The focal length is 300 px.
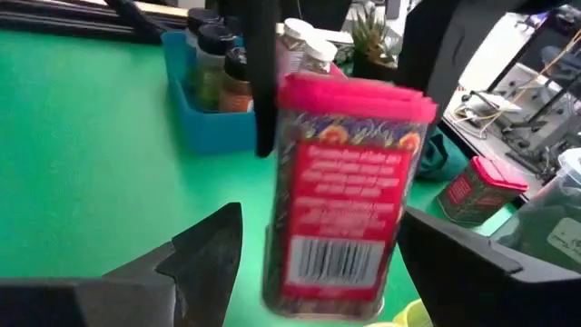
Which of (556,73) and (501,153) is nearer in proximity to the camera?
(501,153)

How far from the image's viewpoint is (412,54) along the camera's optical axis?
0.376ft

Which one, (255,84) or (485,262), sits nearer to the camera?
(485,262)

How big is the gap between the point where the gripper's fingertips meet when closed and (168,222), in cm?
22.1

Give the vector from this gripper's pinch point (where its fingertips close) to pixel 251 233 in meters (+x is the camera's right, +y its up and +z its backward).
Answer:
(-0.055, -0.052, -0.190)

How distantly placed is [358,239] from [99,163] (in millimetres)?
311

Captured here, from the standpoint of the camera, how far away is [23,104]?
0.335 metres

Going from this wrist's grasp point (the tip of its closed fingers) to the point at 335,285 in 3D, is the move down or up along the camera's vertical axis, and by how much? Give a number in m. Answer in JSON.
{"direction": "down", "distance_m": 0.022}

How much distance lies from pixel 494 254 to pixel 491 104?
11.437ft

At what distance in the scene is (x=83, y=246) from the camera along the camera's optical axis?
246 millimetres

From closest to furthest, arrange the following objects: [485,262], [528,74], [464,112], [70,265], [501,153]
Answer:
[485,262] → [70,265] → [501,153] → [464,112] → [528,74]

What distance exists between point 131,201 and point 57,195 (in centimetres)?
6.3

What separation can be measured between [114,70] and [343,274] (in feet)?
1.510

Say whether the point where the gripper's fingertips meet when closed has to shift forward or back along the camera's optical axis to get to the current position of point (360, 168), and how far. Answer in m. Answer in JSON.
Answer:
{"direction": "back", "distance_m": 0.025}

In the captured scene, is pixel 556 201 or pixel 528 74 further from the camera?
pixel 528 74

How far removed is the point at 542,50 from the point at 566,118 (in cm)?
86.2

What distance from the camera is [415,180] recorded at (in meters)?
0.440

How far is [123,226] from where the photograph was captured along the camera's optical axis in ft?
0.878

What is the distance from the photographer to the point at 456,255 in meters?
0.072

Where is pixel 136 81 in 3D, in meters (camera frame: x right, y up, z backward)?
(-0.226, 0.120, -0.419)

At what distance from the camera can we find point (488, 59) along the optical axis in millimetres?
3349

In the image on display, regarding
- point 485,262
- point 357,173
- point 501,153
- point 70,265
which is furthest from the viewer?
point 501,153

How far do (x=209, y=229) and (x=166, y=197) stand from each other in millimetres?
243

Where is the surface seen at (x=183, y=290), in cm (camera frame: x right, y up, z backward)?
(-2.3, -2.6, -6.2)

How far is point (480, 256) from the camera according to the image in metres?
0.065

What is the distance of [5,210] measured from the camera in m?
0.250

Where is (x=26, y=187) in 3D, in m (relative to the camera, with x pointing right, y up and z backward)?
(-0.247, -0.021, -0.268)
